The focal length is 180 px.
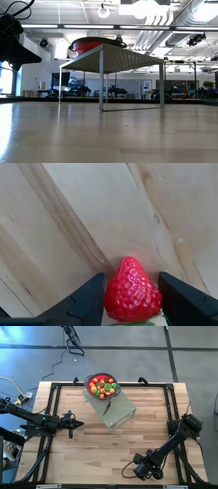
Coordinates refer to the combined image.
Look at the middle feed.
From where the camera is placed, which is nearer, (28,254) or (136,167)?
(136,167)

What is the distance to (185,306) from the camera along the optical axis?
7.0cm

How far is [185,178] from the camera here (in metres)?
0.080

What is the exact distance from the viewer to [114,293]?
0.084m

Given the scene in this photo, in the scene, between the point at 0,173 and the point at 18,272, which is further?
the point at 18,272

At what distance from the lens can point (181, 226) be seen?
89 mm

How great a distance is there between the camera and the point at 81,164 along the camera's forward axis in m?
0.086

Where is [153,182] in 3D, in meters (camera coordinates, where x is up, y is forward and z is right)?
(0.029, 0.083, 0.021)

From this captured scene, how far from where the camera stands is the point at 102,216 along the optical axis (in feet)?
0.308

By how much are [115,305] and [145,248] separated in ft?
0.112

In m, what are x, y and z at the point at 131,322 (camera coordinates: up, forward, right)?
(-0.037, 0.084, 0.011)

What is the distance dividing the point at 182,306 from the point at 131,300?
2.2 cm

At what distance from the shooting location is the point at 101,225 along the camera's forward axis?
0.096 meters

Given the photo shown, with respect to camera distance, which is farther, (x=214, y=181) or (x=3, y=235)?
(x=3, y=235)

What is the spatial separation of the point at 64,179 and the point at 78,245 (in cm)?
3.5

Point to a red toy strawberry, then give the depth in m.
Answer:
(131,293), 0.081 m

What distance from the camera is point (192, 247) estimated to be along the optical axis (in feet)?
0.301

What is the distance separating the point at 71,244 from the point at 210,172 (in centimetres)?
7.8
